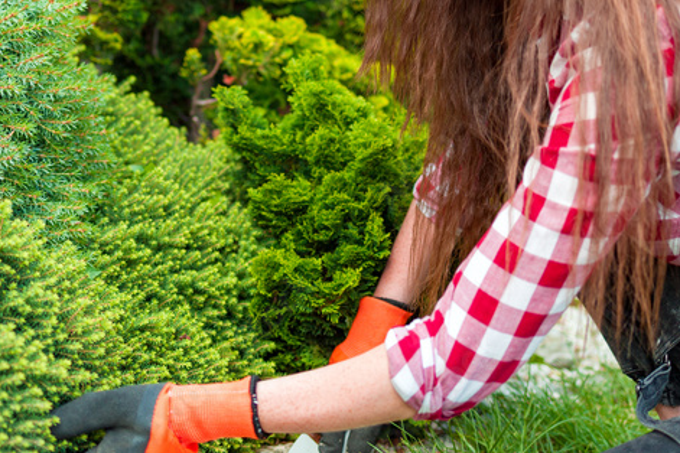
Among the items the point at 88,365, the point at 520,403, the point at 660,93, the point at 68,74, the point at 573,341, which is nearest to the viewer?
the point at 660,93

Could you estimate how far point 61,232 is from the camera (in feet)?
6.36

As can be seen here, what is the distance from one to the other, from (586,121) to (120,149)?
4.58ft

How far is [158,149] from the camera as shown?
2617 millimetres

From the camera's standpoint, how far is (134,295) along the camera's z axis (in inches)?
80.1

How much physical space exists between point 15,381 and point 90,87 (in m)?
0.78

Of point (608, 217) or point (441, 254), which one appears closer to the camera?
point (608, 217)

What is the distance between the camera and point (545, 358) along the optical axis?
3.23 metres

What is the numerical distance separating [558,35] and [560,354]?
192 centimetres

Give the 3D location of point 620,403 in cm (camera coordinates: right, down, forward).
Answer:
(78, 49, 272)

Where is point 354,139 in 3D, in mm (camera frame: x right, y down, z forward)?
(35, -221, 2381)

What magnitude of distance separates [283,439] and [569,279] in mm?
1170

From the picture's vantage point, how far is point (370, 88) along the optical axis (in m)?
2.71

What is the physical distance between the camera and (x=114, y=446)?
161 cm

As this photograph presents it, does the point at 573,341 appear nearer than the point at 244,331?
No

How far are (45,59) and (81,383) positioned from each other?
2.28ft

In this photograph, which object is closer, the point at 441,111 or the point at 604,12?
the point at 604,12

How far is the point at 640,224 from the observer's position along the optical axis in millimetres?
1455

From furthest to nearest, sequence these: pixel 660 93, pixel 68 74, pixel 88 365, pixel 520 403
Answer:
pixel 520 403 > pixel 68 74 > pixel 88 365 > pixel 660 93

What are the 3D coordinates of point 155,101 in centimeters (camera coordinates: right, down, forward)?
(-74, -50, 373)

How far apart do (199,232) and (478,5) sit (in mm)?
867

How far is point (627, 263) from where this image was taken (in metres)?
1.81

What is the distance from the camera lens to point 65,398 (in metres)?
1.72
